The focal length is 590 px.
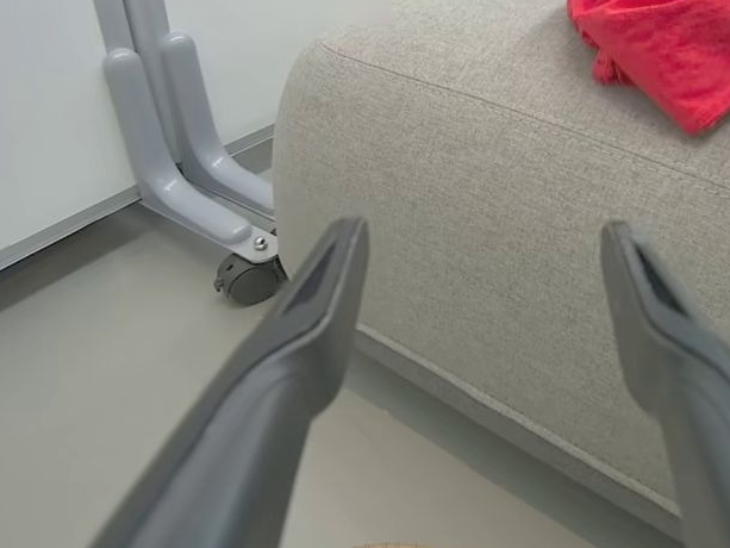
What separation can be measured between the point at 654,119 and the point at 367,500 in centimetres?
37.4

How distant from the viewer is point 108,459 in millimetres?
545

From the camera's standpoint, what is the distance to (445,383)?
461 mm

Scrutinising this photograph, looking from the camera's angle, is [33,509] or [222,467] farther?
[33,509]

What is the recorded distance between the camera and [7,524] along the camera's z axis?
508mm

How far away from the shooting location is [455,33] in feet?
1.233

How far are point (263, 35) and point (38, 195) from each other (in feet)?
1.054

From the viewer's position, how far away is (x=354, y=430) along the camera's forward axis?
1.810 feet

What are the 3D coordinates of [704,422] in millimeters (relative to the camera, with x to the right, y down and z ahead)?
(41, 18, 67)

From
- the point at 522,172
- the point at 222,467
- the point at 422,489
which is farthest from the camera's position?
the point at 422,489

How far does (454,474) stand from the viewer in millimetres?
514

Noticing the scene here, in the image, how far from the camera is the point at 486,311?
377mm

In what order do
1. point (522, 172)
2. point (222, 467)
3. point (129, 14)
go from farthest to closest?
1. point (129, 14)
2. point (522, 172)
3. point (222, 467)

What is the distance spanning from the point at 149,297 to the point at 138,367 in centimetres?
9.7

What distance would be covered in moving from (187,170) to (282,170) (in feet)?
1.059

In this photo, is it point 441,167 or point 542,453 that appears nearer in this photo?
point 441,167

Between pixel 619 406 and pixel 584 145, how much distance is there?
160 millimetres

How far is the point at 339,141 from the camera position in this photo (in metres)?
0.404

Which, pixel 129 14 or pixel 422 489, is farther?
pixel 129 14

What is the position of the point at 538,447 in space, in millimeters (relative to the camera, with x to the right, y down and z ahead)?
(130, 129, 435)

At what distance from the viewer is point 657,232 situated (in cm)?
28.3

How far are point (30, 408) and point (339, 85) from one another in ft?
1.361

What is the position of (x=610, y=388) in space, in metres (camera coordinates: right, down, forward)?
(0.147, 0.070, 0.340)
